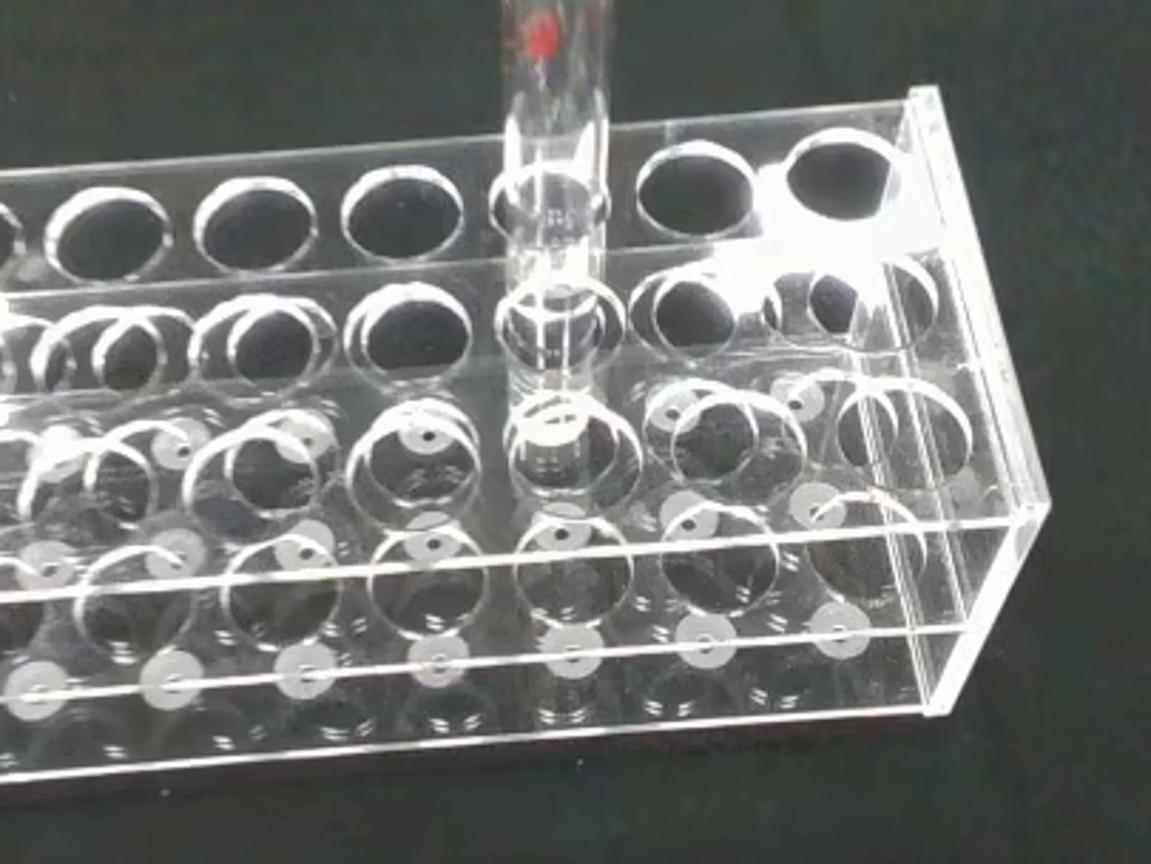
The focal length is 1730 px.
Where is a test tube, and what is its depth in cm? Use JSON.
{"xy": [561, 146], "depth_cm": 26.8}
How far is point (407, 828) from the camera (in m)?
0.298
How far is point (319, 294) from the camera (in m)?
0.296
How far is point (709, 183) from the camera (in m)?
0.309
